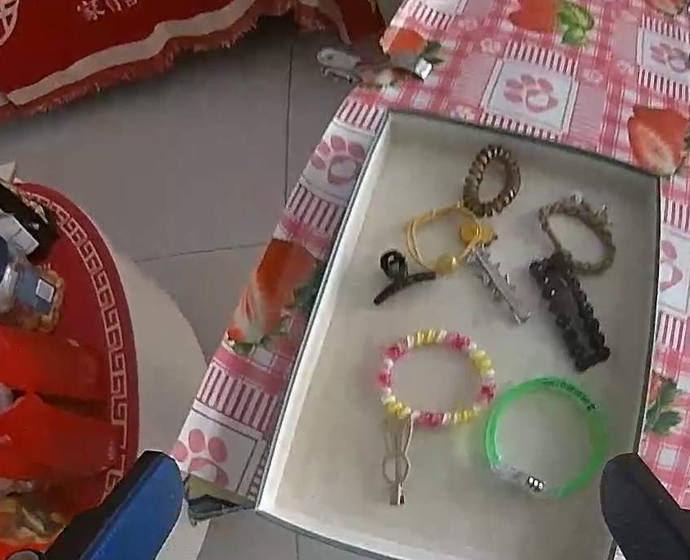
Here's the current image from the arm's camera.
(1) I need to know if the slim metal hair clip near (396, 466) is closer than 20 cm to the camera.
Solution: no
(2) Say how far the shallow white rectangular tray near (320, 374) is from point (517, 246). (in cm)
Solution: 16.0 cm
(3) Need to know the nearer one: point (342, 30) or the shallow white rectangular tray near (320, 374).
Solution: the shallow white rectangular tray near (320, 374)
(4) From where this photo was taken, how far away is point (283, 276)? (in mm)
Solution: 349 mm
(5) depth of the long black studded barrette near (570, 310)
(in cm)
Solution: 30.9 cm
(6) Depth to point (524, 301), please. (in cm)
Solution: 32.2 cm
